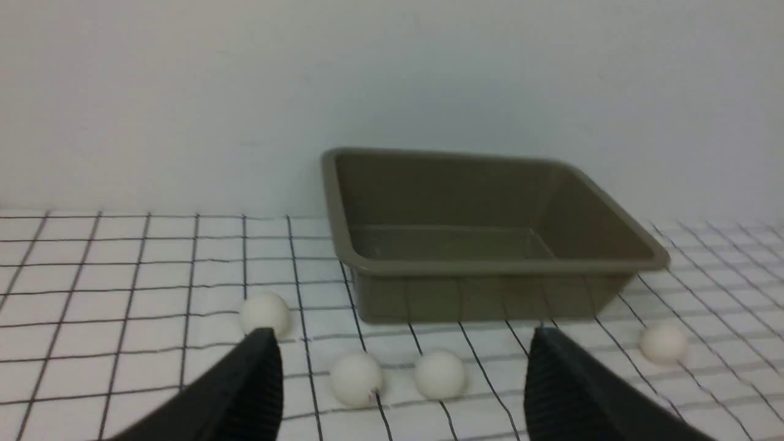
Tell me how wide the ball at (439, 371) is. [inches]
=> 1.6 in
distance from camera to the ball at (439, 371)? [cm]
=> 42.8 cm
